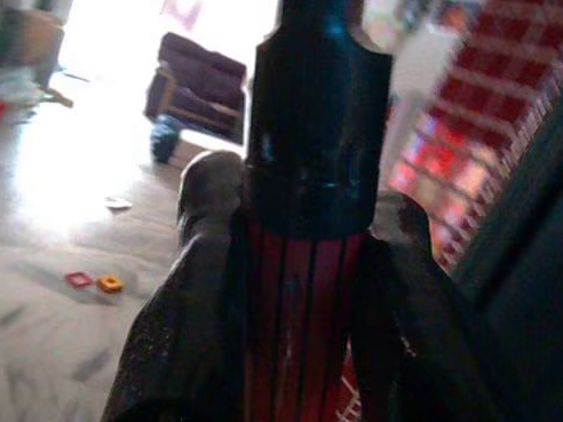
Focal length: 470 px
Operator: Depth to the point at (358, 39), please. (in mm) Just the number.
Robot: 67
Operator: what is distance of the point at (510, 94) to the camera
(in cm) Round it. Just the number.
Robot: 65
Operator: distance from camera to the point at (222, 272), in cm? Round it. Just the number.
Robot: 7
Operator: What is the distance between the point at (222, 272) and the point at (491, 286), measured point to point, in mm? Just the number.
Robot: 719
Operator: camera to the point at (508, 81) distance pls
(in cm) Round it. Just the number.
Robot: 65
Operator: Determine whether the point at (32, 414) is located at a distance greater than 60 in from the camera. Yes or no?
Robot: no
